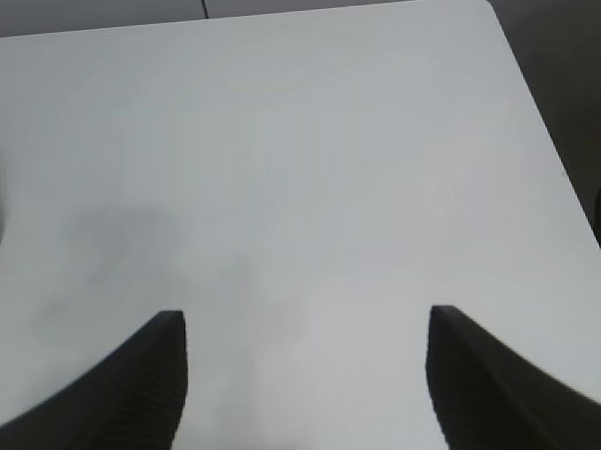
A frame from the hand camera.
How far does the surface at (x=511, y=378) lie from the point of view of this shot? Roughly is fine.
It's roughly 86 millimeters from the lens.
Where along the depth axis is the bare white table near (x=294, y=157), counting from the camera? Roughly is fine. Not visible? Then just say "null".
Roughly 463 millimeters from the viewpoint.
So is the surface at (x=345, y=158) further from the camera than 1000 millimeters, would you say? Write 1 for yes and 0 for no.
0
